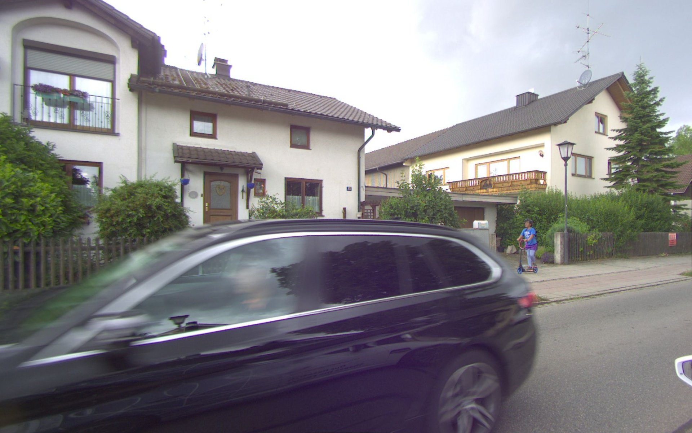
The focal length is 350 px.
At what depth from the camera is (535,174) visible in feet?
65.4

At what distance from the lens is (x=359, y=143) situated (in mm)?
13310

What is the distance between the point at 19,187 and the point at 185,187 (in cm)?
495

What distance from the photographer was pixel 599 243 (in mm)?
14264

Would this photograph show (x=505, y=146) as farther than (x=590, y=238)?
Yes

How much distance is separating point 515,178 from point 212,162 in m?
17.3

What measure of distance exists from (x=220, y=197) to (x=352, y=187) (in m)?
4.79

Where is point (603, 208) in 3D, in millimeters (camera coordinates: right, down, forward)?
(10683, -414, 14852)

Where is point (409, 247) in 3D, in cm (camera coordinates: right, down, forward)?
(40, 18, 232)

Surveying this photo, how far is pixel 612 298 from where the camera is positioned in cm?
717

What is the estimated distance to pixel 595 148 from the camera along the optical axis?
22.8 m

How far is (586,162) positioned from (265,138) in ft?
68.2

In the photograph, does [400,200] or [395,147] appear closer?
[400,200]

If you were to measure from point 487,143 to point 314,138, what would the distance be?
1518 centimetres

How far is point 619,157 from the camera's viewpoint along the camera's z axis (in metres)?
20.8

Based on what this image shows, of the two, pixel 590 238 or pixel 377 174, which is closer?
pixel 590 238

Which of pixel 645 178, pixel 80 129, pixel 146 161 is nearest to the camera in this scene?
pixel 80 129

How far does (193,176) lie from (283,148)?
305 centimetres

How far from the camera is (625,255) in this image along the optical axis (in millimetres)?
14649

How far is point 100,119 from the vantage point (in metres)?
9.83

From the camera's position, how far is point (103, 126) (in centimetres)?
979

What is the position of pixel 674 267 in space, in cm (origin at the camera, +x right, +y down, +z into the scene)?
(1074, 154, 1170)

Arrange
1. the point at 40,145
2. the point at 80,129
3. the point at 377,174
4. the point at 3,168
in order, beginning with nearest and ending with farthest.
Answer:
the point at 3,168 < the point at 40,145 < the point at 80,129 < the point at 377,174
